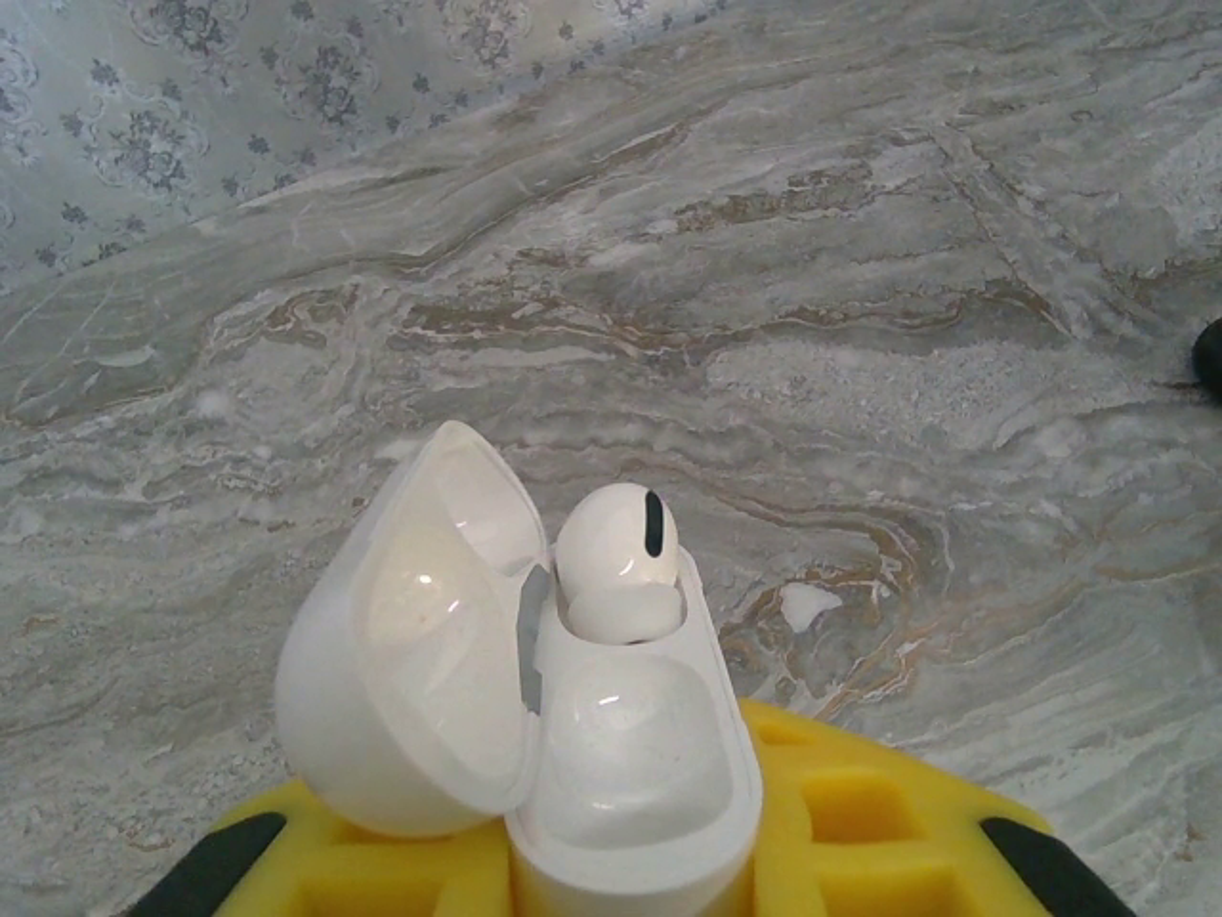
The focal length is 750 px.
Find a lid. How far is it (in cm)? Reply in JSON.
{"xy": [405, 692], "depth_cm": 5.7}
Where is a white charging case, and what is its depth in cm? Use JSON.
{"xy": [443, 707], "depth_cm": 5.9}
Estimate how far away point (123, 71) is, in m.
0.411
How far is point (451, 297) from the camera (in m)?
0.390
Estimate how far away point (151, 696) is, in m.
0.270
